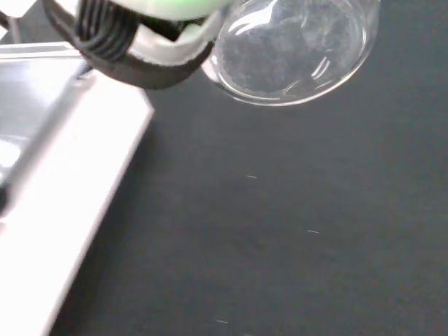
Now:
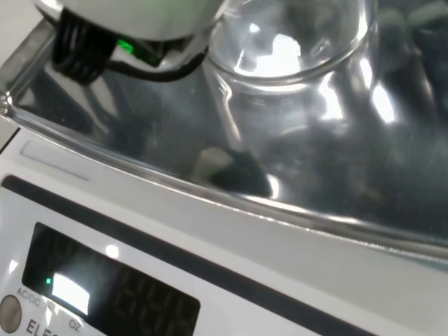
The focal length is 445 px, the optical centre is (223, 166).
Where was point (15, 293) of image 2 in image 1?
out of view
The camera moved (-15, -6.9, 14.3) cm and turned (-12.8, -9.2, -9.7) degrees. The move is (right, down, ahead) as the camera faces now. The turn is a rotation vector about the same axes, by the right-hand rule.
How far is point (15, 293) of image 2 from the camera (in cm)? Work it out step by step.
Match in image 1: out of view, so can't triangulate
Estimated depth ≈ 17.1 cm
